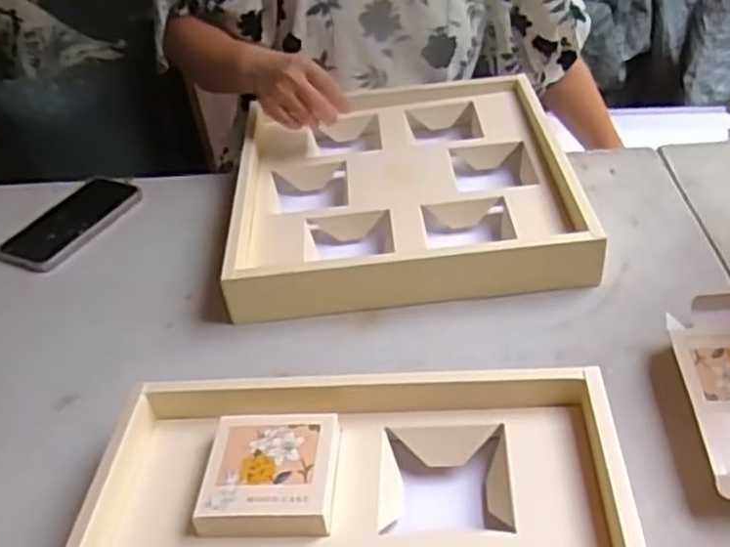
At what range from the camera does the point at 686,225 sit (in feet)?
2.471

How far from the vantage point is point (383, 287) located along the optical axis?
704 mm

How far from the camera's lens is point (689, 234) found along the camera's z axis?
2.431 feet

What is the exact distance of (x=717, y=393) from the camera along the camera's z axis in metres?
0.518

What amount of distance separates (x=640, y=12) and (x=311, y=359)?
1.509m

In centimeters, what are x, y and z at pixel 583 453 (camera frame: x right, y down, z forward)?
(15.1, 12.4, 49.6)

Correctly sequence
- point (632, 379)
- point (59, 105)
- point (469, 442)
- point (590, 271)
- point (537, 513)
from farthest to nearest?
point (59, 105) > point (590, 271) > point (632, 379) > point (469, 442) > point (537, 513)

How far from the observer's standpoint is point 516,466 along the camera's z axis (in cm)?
49.5

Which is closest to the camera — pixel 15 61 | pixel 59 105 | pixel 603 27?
pixel 603 27

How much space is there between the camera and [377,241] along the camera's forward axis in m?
0.767

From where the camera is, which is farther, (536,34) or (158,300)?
(536,34)

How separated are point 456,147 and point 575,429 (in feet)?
1.446

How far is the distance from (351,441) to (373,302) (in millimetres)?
203

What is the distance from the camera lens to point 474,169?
0.854 m

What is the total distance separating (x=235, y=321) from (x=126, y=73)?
5.168 feet

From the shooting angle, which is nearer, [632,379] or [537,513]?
[537,513]

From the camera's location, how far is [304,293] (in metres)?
0.692

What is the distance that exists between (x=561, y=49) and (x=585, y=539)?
85.6 cm

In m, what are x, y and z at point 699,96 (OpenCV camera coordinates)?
(0.837, -0.444, 1.793)

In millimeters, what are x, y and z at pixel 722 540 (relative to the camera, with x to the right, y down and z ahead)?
(235, 176, 471)

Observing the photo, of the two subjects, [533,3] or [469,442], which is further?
[533,3]

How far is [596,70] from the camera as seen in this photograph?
1760mm

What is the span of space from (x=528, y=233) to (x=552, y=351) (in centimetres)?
13.8
